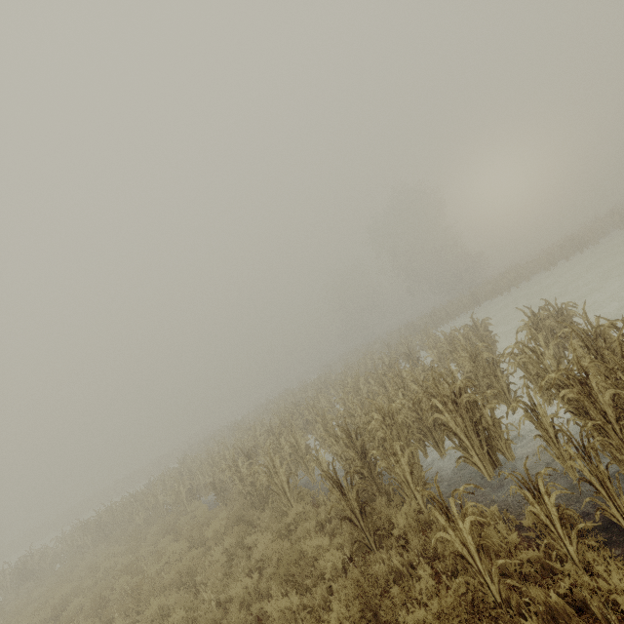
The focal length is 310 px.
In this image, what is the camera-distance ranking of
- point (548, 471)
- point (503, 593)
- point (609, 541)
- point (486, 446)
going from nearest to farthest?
point (503, 593)
point (609, 541)
point (548, 471)
point (486, 446)

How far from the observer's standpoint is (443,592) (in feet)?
10.4

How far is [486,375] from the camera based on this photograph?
25.7 feet

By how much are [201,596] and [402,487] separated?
4.96 metres

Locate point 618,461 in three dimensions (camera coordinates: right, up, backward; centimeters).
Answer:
(428, -209, -435)

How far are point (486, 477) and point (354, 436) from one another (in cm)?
270

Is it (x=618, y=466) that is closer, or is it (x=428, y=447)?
(x=618, y=466)

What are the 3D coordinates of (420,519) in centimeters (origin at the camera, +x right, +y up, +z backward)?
(186, -354, -533)

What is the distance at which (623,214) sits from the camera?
27578 mm

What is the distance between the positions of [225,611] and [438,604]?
4.77 meters

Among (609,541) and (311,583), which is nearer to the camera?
(609,541)

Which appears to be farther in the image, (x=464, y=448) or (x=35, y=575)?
(x=35, y=575)

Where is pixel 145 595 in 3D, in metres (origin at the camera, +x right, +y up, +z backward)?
(-4.12, -7.01, -7.73)

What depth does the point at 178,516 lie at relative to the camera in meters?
12.9

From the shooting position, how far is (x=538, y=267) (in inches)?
1134

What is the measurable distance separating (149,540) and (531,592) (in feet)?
43.2

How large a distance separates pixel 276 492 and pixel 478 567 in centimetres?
562

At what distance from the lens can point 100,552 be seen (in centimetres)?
1437

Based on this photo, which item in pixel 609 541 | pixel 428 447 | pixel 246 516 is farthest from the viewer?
pixel 246 516

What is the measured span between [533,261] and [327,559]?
32.6 m
